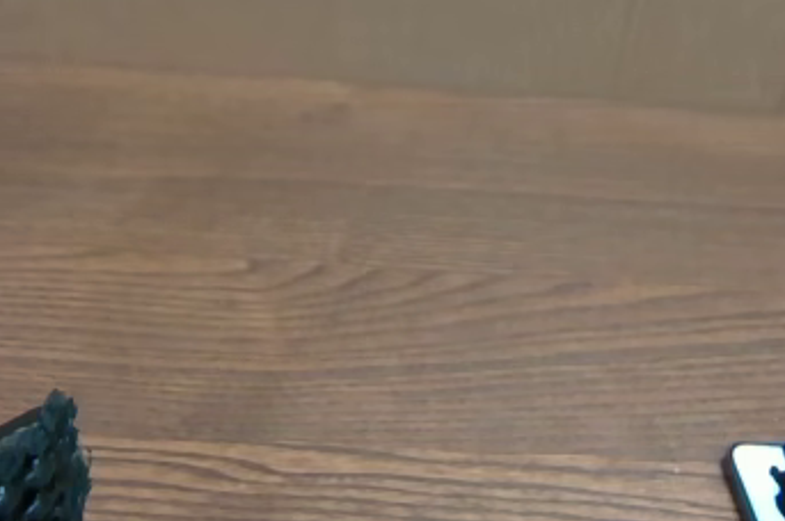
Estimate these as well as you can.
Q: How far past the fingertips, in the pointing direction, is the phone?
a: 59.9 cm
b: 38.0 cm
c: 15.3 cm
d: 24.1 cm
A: c
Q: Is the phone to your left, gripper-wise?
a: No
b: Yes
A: a
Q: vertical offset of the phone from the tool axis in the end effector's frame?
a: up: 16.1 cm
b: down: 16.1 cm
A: b
